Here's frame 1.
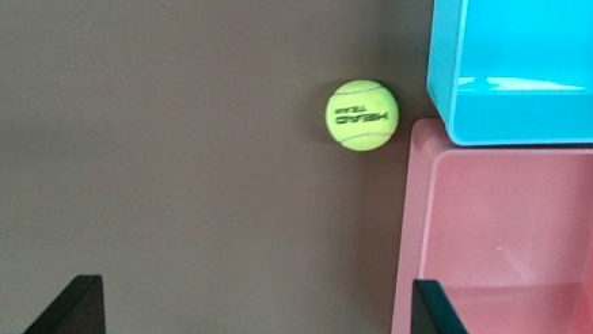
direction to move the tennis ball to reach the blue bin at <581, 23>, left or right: right
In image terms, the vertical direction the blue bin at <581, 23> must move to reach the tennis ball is down.
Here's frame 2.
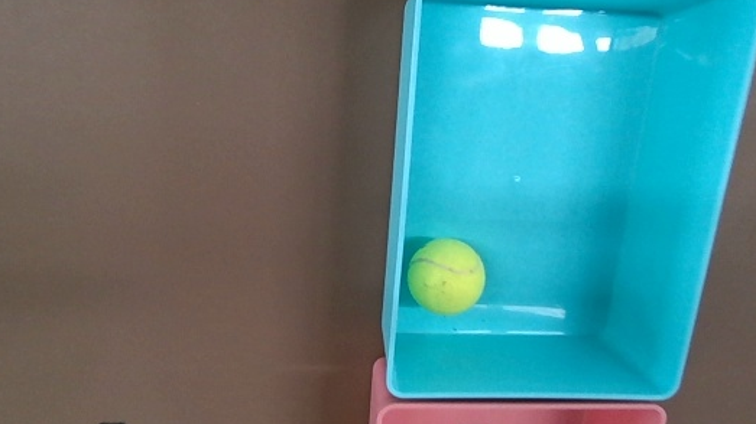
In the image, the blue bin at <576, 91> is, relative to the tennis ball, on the right.
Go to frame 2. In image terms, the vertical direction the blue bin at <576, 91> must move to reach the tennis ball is down.
